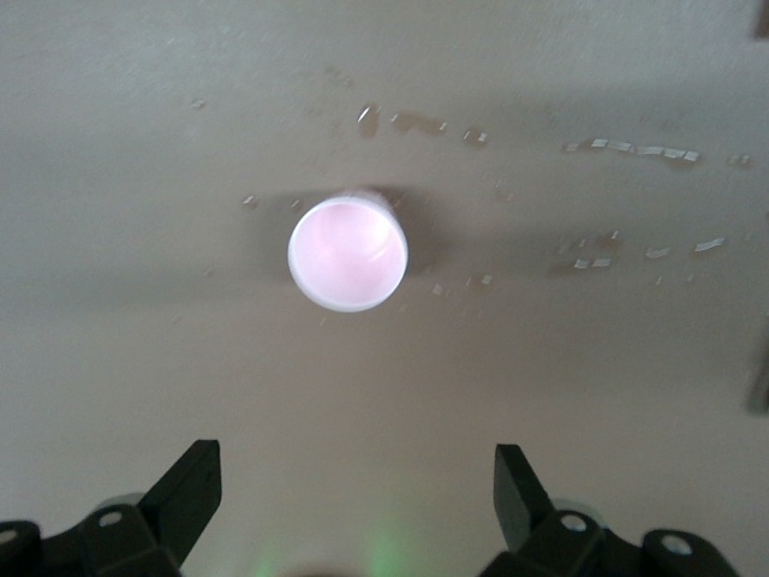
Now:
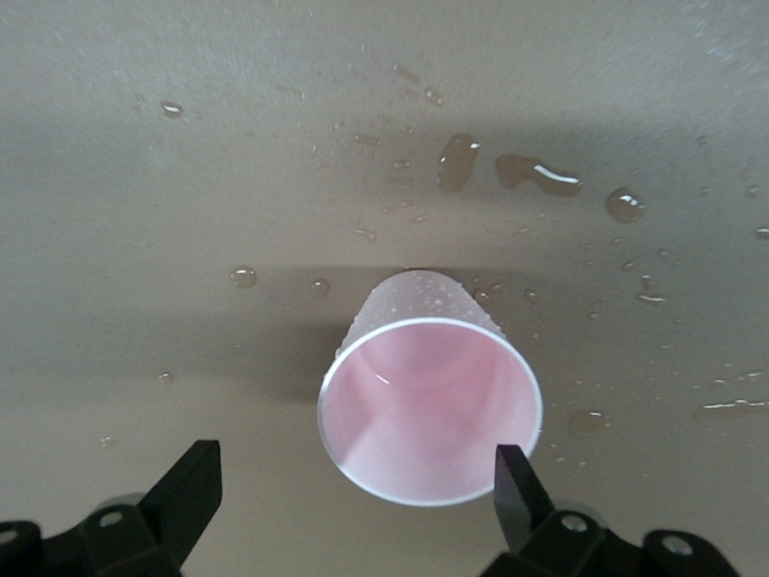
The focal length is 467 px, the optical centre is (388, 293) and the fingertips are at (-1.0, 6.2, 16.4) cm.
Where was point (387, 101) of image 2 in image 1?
[322, 87]
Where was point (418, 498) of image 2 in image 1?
[348, 302]
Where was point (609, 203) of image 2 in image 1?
[466, 138]
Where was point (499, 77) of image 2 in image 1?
[387, 66]
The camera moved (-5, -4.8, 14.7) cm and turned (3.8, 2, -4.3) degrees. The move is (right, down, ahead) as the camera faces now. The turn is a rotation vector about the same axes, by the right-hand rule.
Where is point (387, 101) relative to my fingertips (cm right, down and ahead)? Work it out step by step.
Match in image 1: (322, 87)
Lens distortion: small
Corrected for the turn = (322, 87) rotated by (-3.8, -2, 4.3) degrees = (321, 117)
Disparity in x = 321 - 387 = -66 px
Pixels from centre = 321 - 388 = -67 px
Depth = (focal length * move right - pixels from centre * move ahead) / disparity = (467 * (-5) - (-67) * 14.7) / (-66) = (-2335 - (-984.9)) / (-66) = -1350.1 / (-66) = 20.5 cm
Right of the camera = (x - centre x) * depth / focal length = (387 - 388) * 20.5 / 467 = 0.0 cm
Down from the camera = (y - centre y) * depth / focal length = (101 - 293) * 20.5 / 467 = -8.4 cm
From the fingertips = (right, down, depth) - fingertips = (0.0, -8.4, 20.5) - (-1.0, 6.2, 16.4) = (1.0, -14.6, 4.1) cm
Between the fingers? no
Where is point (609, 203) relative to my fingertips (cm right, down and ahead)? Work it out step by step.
Match in image 1: (466, 138)
Lens distortion: small
Corrected for the turn = (466, 138) rotated by (-3.8, -2, 4.3) degrees = (458, 178)
Disparity in x = 458 - 609 = -151 px
Pixels from centre = 458 - 388 = 70 px
Depth = (focal length * move right - pixels from centre * move ahead) / disparity = (467 * (-5) - 70 * 14.7) / (-151) = (-2335 - 1029) / (-151) = -3364 / (-151) = 22.3 cm
Right of the camera = (x - centre x) * depth / focal length = (609 - 388) * 22.3 / 467 = 10.6 cm
Down from the camera = (y - centre y) * depth / focal length = (203 - 293) * 22.3 / 467 = -4.3 cm
From the fingertips = (right, down, depth) - fingertips = (10.6, -4.3, 22.3) - (-1.0, 6.2, 16.4) = (11.6, -10.5, 5.9) cm
Between the fingers? no
